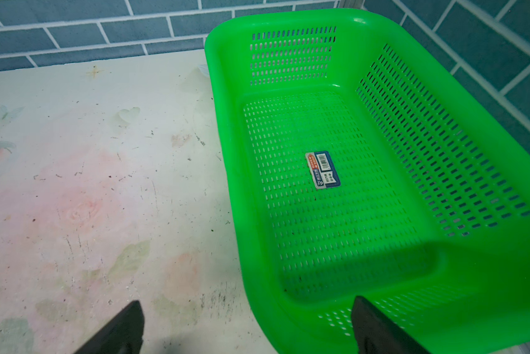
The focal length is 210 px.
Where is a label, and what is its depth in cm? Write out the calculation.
Position in the image: (325, 176)
Opposite edges: (317, 152), (328, 187)
Apparent size = √((328 - 317)² + (187 - 152)²) = 37 px
Physical size ≈ 5.3 cm
Depth = focal length · physical size / apparent size = 210 · 5.3 / 37 = 30.1 cm
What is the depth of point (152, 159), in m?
0.299
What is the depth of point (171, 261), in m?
0.236
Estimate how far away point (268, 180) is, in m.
0.283
